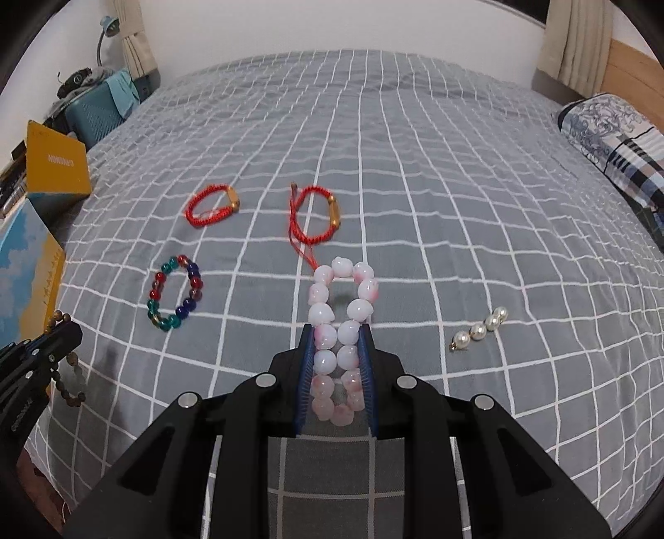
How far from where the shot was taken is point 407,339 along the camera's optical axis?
6.22 inches

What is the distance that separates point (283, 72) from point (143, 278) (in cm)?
79.3

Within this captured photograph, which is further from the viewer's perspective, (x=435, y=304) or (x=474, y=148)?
(x=474, y=148)

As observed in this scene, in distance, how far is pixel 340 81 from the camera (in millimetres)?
584

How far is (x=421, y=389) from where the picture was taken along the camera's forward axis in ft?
0.226

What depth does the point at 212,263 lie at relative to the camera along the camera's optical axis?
0.635 feet

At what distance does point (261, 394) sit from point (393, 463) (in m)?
0.101

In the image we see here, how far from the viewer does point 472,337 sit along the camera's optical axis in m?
0.155

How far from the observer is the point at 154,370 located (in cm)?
14.0

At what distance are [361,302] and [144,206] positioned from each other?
0.305 meters

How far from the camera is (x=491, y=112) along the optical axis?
51.3 cm

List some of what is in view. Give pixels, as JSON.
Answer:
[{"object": "pink-white bead bracelet", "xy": [340, 315]}, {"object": "short pearl strand", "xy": [479, 330]}, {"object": "teal suitcase", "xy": [96, 112]}, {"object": "multicoloured glass bead bracelet", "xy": [175, 292]}]

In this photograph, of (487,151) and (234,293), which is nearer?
(234,293)

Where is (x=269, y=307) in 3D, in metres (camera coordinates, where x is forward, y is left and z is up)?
(0.171, 0.048, -0.026)

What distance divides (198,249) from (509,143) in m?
0.569

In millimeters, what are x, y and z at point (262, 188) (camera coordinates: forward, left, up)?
(254, 81, 87)

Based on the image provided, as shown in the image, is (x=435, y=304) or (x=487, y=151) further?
(x=487, y=151)

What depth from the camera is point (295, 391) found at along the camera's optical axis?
71 mm
